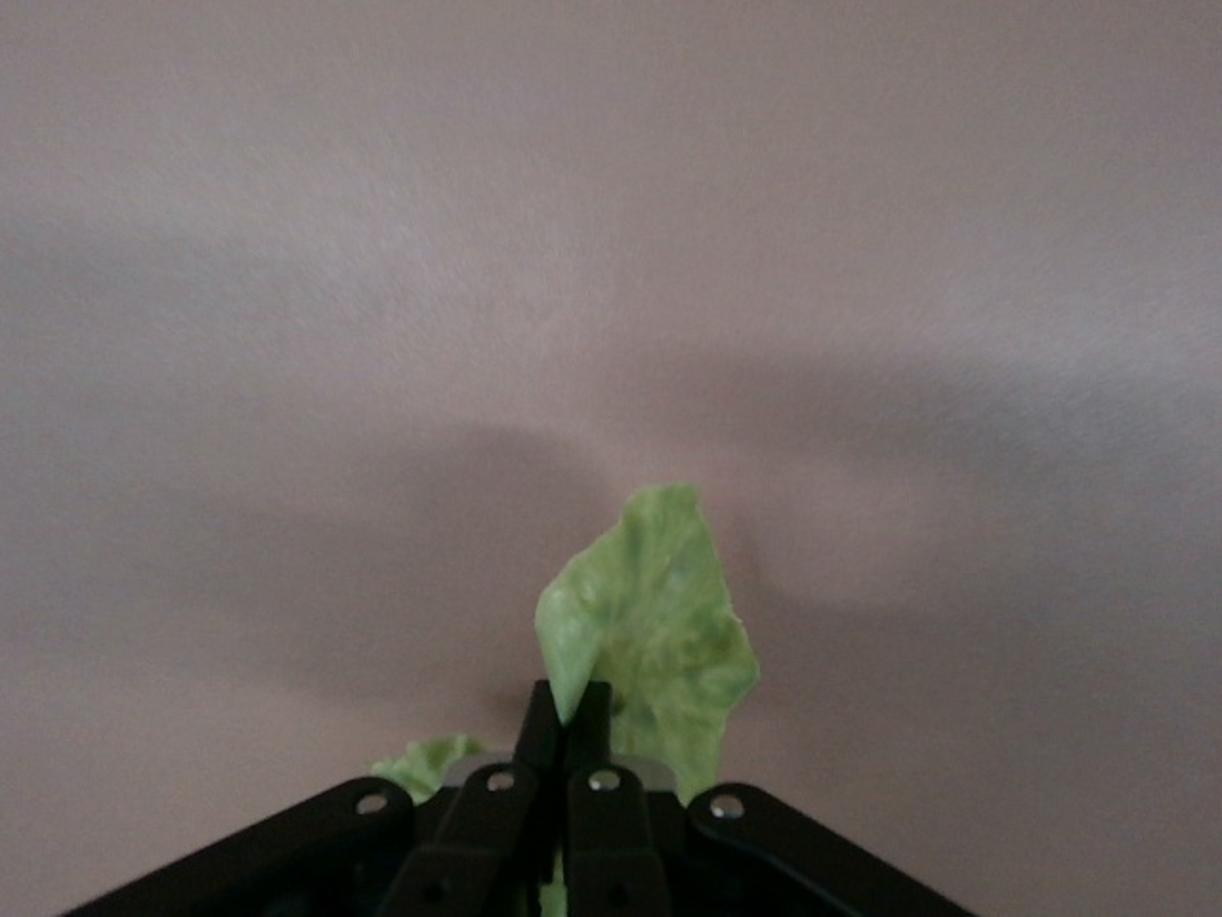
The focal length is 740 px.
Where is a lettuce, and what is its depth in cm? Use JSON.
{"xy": [648, 629], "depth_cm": 14.7}
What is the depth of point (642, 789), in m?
0.12
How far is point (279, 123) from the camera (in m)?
0.23
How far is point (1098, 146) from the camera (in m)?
0.22
